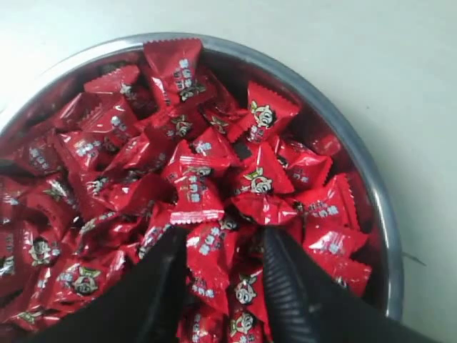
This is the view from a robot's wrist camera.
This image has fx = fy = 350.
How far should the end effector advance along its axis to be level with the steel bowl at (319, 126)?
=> approx. 7 cm
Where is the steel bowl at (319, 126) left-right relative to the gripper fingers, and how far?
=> right: 5 cm
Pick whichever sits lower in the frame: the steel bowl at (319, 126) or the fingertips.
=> the fingertips
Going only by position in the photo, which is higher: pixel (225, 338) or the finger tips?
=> the finger tips
